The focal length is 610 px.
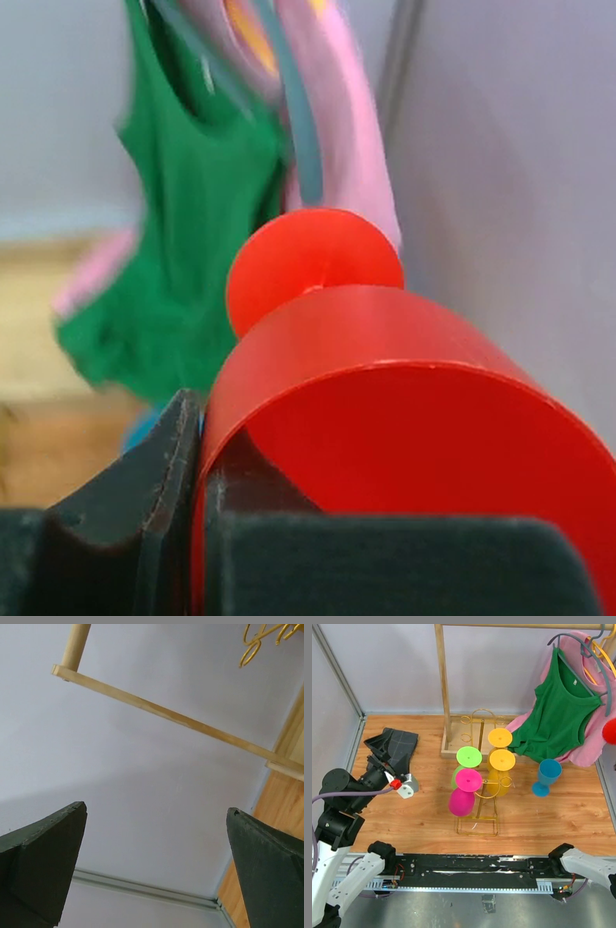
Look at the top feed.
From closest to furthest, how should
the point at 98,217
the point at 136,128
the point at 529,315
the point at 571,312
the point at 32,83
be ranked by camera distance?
the point at 571,312
the point at 529,315
the point at 136,128
the point at 32,83
the point at 98,217

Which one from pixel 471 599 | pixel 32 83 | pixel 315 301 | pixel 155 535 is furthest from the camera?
pixel 32 83

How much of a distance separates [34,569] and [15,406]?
70.1 cm

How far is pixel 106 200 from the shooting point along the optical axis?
859mm

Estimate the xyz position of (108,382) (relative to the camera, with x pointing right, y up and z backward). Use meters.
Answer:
(-0.218, -0.082, -0.639)

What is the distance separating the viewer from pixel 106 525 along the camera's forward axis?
68 mm

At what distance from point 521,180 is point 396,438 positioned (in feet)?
1.487

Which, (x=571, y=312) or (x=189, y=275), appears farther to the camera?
(x=189, y=275)

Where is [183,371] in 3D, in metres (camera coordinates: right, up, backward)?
(-0.125, -0.064, -0.595)

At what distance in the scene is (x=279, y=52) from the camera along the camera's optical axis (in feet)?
1.084

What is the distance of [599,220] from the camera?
463mm

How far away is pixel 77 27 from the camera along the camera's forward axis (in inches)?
25.86

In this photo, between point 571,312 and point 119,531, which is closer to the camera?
point 119,531

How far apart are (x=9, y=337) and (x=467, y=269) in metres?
0.557

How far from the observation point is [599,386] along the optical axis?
0.486 meters

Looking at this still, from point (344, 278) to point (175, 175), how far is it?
0.351 m

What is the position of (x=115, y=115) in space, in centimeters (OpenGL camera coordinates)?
(-24.5, 24.5, -75.6)

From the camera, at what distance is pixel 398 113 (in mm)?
793

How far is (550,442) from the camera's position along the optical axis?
12.6cm

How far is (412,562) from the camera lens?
1.28 inches

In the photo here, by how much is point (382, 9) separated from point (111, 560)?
735 millimetres

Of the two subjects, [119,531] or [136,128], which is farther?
[136,128]
